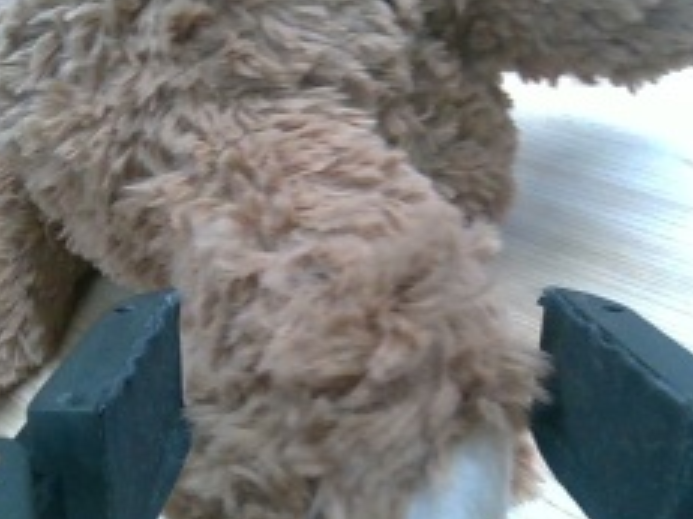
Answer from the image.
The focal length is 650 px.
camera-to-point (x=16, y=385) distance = 7.0 inches
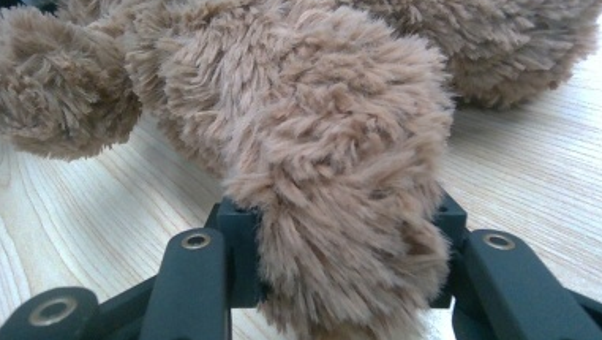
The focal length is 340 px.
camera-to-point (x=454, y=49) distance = 5.7 inches
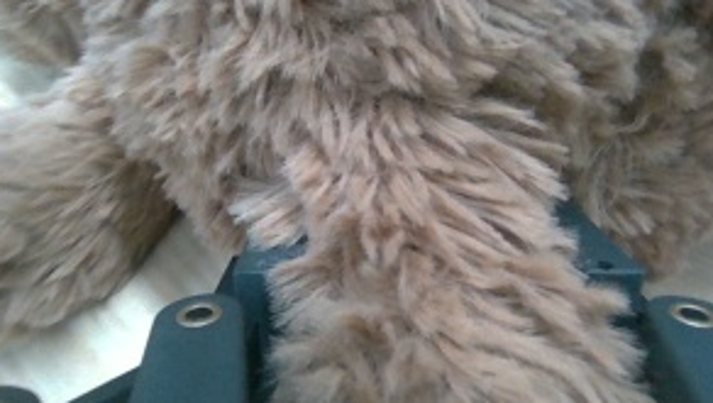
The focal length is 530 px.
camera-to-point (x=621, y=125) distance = 3.4 inches
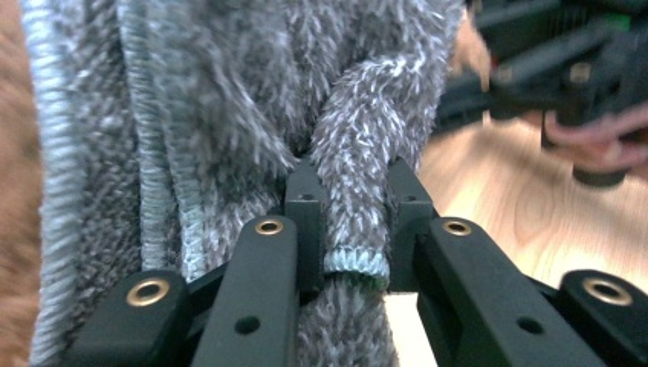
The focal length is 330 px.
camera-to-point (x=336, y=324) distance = 3.1 inches
